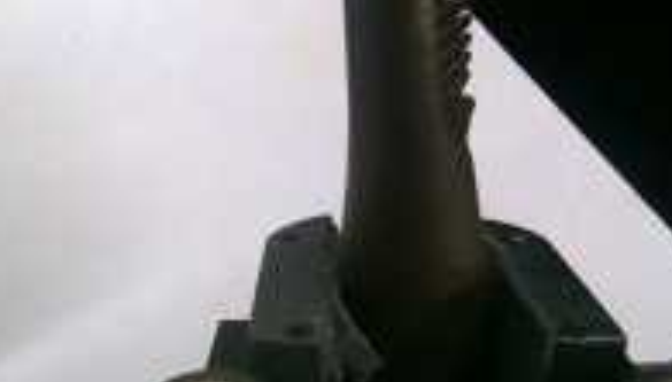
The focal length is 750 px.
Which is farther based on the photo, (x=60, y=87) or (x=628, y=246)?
(x=628, y=246)

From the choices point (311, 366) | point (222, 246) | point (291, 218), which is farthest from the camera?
point (291, 218)

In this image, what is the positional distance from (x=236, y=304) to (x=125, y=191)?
5.2 centimetres

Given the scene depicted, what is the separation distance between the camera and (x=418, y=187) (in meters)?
0.087

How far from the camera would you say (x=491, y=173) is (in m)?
0.361

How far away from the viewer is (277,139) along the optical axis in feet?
0.986

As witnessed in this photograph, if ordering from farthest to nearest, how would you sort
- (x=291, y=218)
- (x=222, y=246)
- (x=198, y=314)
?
1. (x=291, y=218)
2. (x=222, y=246)
3. (x=198, y=314)

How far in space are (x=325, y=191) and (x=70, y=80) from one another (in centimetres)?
10.2

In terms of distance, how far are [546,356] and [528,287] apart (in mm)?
11

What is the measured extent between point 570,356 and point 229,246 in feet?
0.625

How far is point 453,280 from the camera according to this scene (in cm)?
8.8

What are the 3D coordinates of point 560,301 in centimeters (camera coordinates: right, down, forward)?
(2.5, 1.3, 8.4)

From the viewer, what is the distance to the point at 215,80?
0.989 feet

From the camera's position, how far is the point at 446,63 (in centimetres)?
8.7

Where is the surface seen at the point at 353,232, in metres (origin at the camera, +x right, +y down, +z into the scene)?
(0.002, 0.005, 0.091)

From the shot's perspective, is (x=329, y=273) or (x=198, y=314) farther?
(x=198, y=314)

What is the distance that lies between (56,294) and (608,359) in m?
0.175

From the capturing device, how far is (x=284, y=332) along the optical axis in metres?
0.079

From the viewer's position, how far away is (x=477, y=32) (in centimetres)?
43.4

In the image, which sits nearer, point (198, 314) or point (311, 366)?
point (311, 366)

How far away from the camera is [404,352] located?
0.089m

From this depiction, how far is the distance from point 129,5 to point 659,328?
0.284 metres

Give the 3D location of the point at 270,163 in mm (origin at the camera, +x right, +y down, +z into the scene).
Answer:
(-25, -10, 290)
